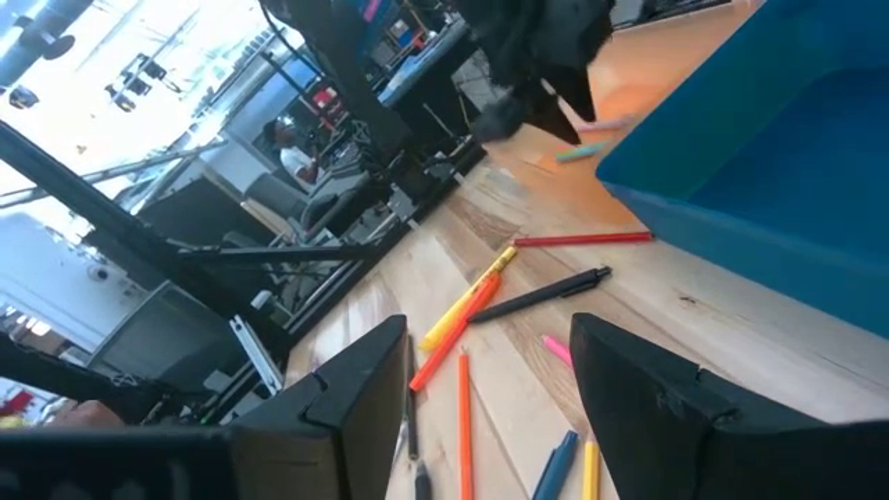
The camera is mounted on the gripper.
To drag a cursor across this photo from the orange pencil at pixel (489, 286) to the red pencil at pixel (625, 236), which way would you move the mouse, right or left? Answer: right
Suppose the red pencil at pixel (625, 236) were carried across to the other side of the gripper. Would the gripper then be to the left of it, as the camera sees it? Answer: no
